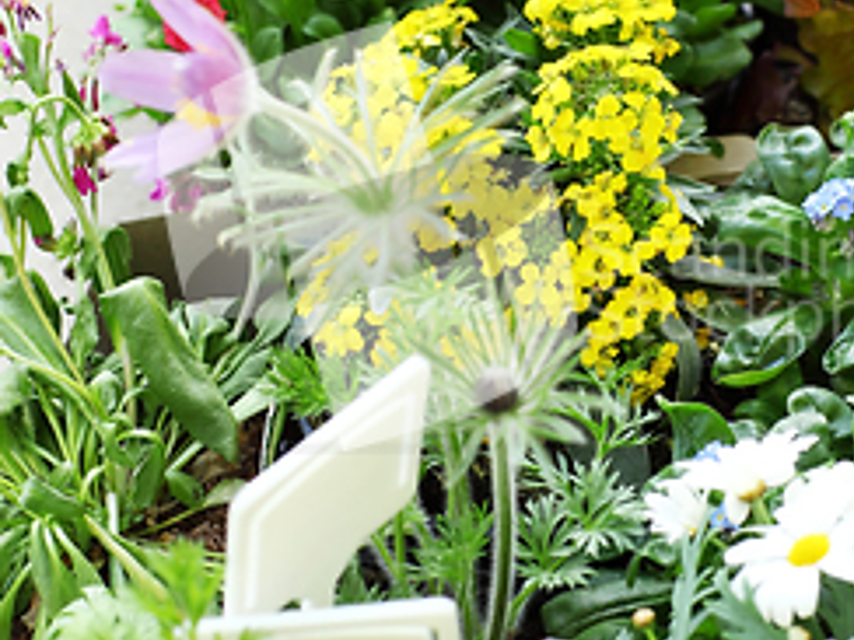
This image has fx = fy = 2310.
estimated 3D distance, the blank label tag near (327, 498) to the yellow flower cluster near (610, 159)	165mm
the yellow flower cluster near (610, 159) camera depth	656mm
